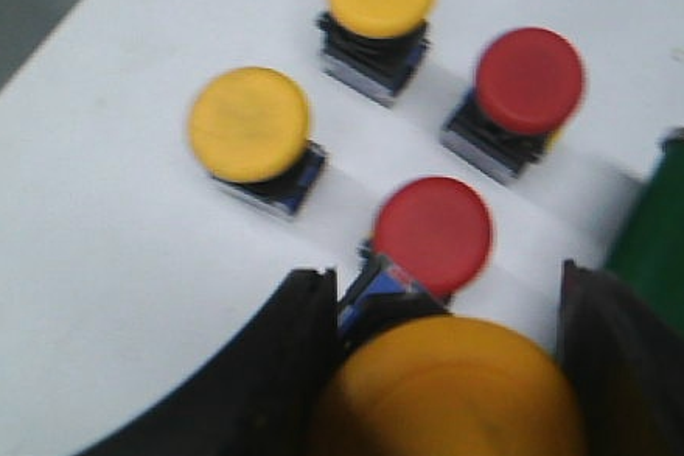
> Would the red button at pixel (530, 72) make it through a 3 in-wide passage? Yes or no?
Yes.
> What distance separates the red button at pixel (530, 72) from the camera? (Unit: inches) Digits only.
10.0
